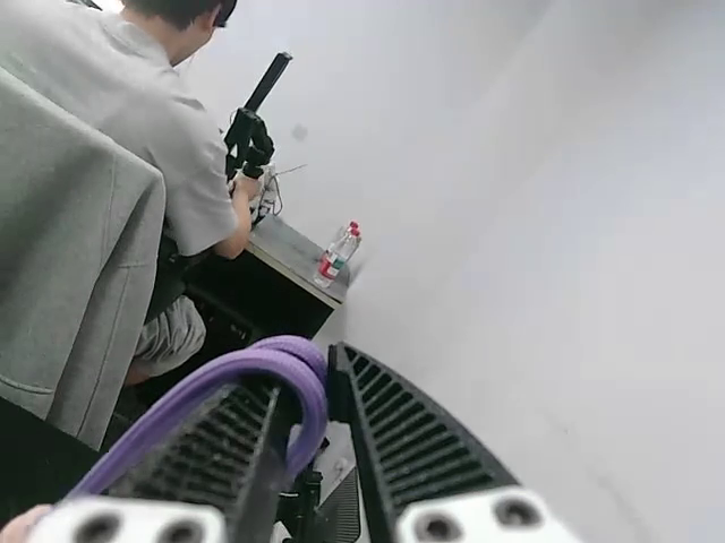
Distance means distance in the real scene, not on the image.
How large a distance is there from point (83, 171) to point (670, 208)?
925mm

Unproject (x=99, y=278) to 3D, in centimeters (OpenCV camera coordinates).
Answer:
(-36.5, 0.9, 68.9)

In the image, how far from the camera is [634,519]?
24.68 inches

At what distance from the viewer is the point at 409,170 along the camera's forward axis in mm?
1903

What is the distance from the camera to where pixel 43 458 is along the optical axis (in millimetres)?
434

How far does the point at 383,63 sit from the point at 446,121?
1.006ft

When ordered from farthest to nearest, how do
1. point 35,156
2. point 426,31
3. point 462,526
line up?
point 426,31 > point 35,156 > point 462,526

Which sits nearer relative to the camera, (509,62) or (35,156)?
(35,156)

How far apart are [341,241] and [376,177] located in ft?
1.055

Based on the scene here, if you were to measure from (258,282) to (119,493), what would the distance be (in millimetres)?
1776

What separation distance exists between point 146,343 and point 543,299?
88.8 cm

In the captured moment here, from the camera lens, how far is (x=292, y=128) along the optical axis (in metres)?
1.901

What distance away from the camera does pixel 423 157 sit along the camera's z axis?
6.211ft

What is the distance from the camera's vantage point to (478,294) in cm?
129.4

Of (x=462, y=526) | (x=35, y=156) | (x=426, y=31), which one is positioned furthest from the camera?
(x=426, y=31)

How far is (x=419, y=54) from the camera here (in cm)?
182.6

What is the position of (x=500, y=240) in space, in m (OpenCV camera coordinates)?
(0.342, -0.083, 1.346)

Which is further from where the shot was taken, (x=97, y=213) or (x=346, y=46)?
(x=346, y=46)

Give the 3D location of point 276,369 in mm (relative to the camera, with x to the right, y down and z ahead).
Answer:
(-21, 22, 117)

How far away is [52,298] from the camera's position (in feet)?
2.138

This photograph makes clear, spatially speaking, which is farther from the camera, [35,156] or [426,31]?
[426,31]

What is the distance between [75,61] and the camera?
791mm

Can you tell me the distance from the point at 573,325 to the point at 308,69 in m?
1.370
